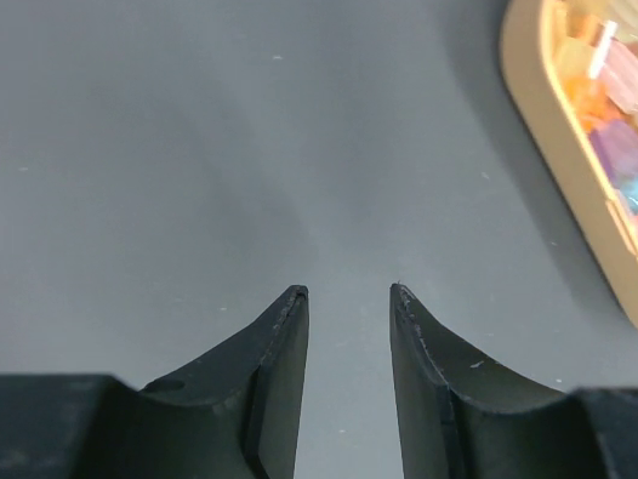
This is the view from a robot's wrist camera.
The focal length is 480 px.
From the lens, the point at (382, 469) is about 9.1 inches away.
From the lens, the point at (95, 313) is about 8.3 inches away.
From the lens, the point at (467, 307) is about 8.4 inches away.
